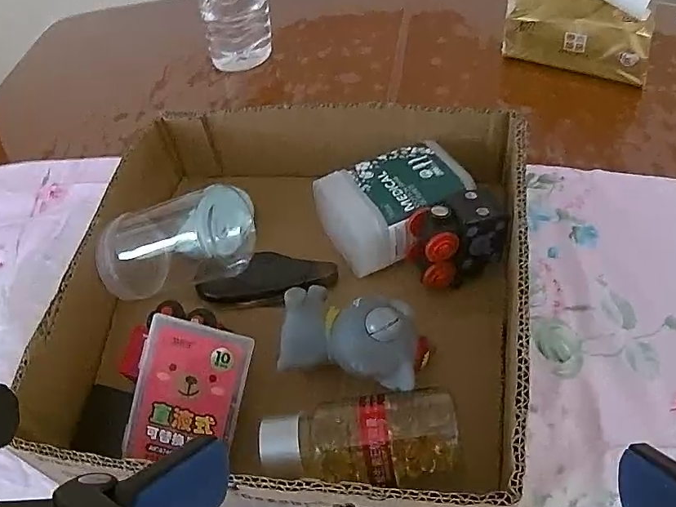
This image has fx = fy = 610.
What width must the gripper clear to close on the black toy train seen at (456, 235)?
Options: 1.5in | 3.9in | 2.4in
2.4in
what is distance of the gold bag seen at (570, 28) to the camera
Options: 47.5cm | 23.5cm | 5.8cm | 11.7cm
47.5cm
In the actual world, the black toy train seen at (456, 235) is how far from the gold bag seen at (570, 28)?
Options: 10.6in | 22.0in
10.6in
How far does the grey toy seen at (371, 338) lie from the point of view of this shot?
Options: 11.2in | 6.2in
11.2in
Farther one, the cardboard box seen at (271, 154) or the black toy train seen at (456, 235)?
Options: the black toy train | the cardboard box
the cardboard box
